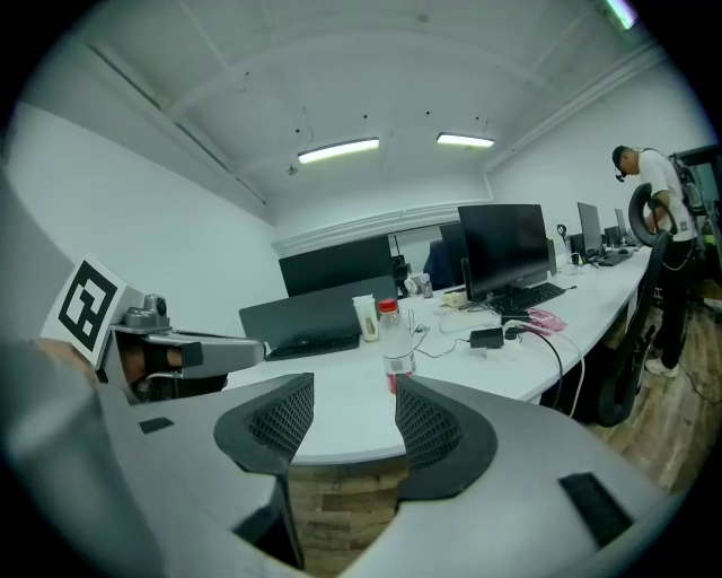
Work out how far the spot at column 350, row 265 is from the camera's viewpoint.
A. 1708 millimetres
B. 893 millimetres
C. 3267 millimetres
B.
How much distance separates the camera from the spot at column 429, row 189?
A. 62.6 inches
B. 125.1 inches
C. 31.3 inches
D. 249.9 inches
B.
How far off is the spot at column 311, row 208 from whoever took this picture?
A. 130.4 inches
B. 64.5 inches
A.
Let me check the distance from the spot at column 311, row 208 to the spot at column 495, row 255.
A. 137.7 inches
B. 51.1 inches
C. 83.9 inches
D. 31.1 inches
A.
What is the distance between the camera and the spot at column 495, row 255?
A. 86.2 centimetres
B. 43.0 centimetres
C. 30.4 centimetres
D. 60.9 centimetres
D.
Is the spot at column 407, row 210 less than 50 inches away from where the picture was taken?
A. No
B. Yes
A.
